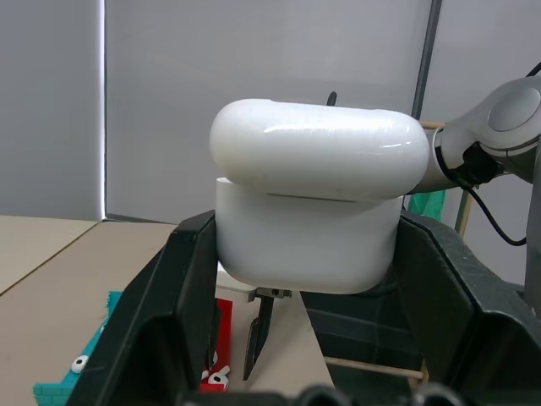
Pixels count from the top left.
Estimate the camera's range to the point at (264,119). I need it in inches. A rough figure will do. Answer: around 3 in
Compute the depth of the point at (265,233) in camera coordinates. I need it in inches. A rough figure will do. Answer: around 4 in
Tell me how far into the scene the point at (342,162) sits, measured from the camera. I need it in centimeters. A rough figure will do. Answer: around 7 cm
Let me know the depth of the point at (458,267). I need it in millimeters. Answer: around 66 mm
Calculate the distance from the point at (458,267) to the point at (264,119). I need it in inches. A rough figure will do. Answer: around 2 in
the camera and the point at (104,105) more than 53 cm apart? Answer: yes
